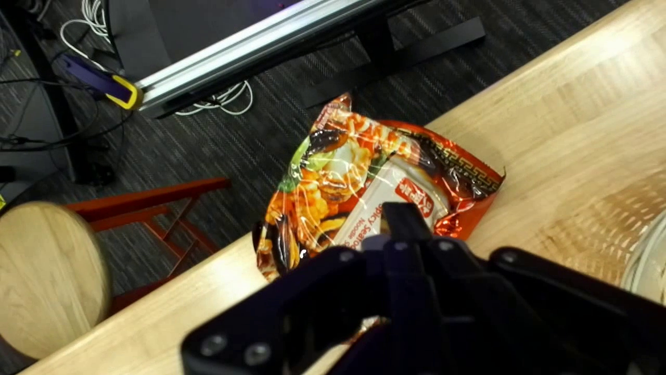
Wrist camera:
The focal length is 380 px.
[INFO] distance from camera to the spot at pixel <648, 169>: 24.8 cm
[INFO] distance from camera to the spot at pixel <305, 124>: 131.8 cm
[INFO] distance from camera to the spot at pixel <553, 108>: 26.1 cm
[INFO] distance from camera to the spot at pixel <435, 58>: 119.2 cm
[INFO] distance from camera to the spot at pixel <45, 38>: 150.1 cm
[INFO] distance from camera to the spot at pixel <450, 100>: 118.9 cm
